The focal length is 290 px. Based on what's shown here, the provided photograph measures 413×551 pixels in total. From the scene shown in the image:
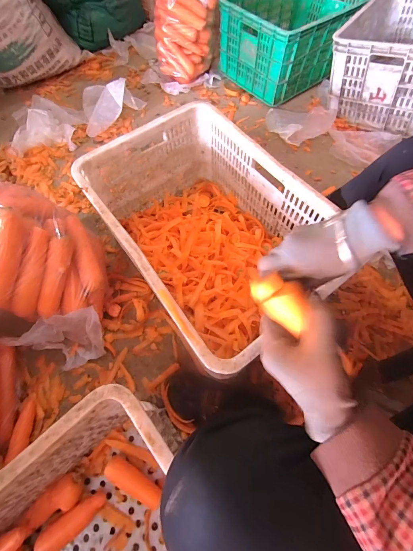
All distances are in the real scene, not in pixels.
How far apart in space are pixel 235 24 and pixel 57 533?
1.39 m

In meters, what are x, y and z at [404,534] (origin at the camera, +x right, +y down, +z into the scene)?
(0.142, 0.180, 0.234)

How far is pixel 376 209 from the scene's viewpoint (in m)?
0.31

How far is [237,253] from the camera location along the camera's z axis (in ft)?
2.28

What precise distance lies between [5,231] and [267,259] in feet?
1.62

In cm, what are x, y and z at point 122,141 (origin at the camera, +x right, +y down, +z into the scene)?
(-18.2, -30.2, 59.0)

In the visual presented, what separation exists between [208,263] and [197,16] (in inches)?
35.48

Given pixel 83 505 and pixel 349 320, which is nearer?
pixel 83 505

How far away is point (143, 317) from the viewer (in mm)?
710

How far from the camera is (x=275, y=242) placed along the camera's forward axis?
2.335 feet

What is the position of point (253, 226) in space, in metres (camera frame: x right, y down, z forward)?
(0.131, -0.147, 0.777)

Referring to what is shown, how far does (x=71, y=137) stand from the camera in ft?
3.04

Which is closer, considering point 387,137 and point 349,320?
point 349,320

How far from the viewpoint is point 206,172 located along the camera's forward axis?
2.778ft

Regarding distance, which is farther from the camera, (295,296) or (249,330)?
(249,330)

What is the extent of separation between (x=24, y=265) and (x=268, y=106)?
963mm

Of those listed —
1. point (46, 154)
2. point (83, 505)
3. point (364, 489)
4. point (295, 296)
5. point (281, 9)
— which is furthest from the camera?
point (281, 9)

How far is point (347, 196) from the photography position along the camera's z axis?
20.12 inches

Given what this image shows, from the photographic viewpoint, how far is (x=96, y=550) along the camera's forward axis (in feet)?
1.87

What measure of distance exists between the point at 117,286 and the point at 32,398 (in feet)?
0.94

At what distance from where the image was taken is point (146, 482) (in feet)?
1.90

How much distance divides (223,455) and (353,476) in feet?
0.34

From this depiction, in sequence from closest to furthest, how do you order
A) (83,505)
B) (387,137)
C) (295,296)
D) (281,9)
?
1. (295,296)
2. (83,505)
3. (387,137)
4. (281,9)
